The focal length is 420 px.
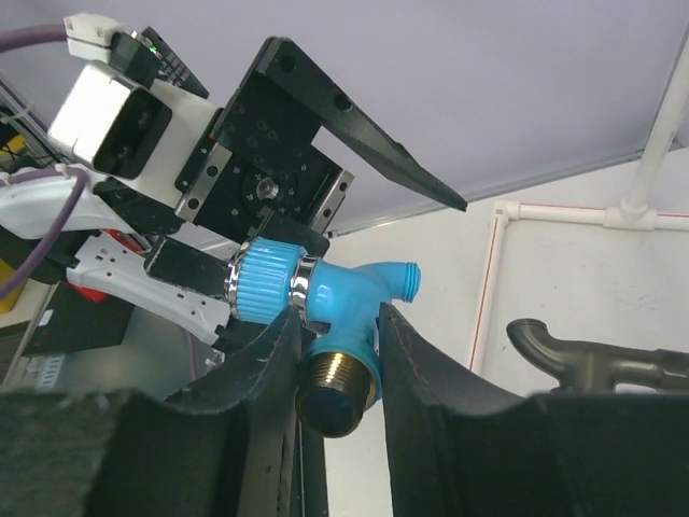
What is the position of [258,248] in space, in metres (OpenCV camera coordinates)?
(-0.037, -0.007, 0.178)

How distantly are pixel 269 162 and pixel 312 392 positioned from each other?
151 mm

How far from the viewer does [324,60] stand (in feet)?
2.10

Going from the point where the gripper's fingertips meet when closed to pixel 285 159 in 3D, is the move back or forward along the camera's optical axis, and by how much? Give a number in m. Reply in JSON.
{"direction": "forward", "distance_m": 0.088}

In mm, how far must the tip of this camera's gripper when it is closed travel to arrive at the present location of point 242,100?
124

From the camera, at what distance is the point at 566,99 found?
71.5 cm

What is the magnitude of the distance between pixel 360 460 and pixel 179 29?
0.64m

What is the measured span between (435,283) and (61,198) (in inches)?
20.44

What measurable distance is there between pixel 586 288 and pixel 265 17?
1.974 feet

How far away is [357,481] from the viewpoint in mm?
532

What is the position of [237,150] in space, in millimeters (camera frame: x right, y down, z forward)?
(-57, -59, 219)

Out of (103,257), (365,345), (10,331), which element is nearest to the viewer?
(365,345)

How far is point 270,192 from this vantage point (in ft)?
0.80

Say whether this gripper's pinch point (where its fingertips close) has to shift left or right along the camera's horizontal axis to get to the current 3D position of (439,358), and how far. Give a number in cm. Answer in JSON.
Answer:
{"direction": "right", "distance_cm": 2.3}

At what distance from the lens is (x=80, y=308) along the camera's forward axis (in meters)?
0.84

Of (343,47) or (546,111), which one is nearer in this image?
(343,47)

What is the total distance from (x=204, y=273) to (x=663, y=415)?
0.695 ft

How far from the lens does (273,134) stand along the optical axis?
0.737ft

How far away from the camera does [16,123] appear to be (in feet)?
2.01

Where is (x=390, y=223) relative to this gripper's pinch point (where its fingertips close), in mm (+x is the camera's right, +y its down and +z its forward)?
(86, -95, 654)

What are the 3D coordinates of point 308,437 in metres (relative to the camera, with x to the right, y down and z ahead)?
(-0.052, 0.243, 0.586)

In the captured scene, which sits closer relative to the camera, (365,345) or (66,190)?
(365,345)

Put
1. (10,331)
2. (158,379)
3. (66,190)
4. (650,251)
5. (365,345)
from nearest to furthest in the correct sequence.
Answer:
(365,345)
(66,190)
(650,251)
(158,379)
(10,331)

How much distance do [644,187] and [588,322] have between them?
0.672ft

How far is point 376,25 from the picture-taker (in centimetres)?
60.3

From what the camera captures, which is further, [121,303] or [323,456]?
[121,303]

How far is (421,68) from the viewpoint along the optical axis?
655mm
